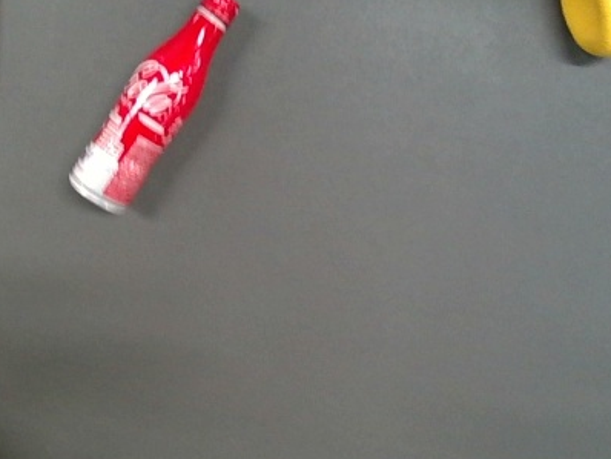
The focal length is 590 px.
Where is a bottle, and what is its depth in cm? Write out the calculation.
Pixel: (160, 95)
Opposite edges: (130, 77), (188, 116)
Size in the image = √((188 − 130)² + (116 − 77)²) = 70 px
Actual size ≈ 5.2 cm
Distance = focal length × actual size / size in the image = 590 × 5.2 / 70 = 43.8 cm
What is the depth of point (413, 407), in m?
0.549
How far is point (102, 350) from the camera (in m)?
0.544
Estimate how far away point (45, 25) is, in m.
0.479
